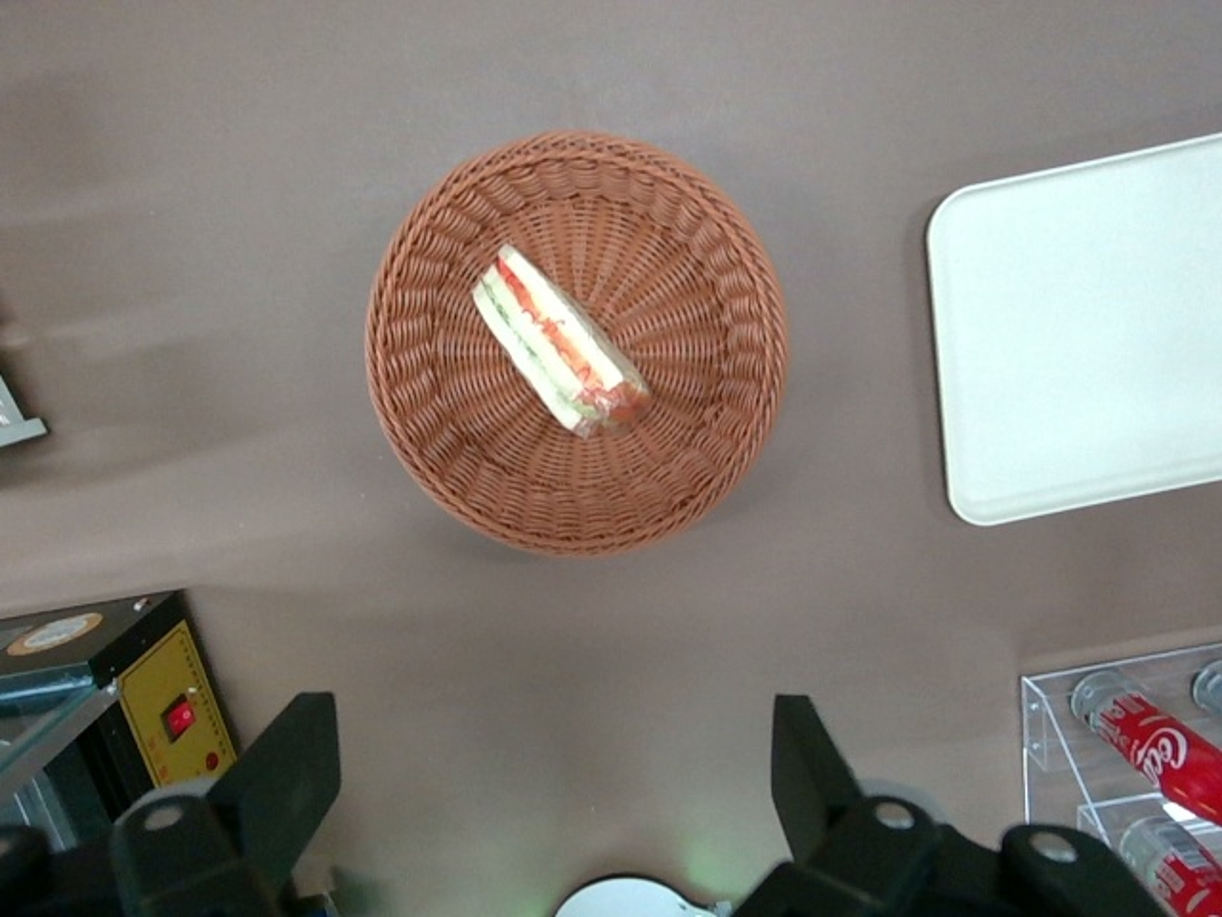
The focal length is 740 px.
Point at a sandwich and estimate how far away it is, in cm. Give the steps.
Location: (558, 346)
Edges: (521, 373), (585, 315)
Size in pixels = √((585 − 521)² + (373 − 315)²) = 86 px
Real size ≈ 5.5 cm
Depth = focal length × real size ÷ size in pixels = 740 × 5.5 ÷ 86 = 47.3 cm
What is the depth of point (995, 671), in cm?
65.3
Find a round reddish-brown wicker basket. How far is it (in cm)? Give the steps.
Location: (440, 404)
Edges: (427, 195), (725, 493)
Size in pixels = √((725 − 427)² + (493 − 195)²) = 421 px
Real size ≈ 28.9 cm
Depth = focal length × real size ÷ size in pixels = 740 × 28.9 ÷ 421 = 50.8 cm
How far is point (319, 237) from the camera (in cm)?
54.1
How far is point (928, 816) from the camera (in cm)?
10.5
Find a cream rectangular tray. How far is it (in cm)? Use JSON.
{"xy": [1089, 325], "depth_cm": 56.9}
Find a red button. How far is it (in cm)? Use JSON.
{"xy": [180, 721], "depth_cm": 58.4}
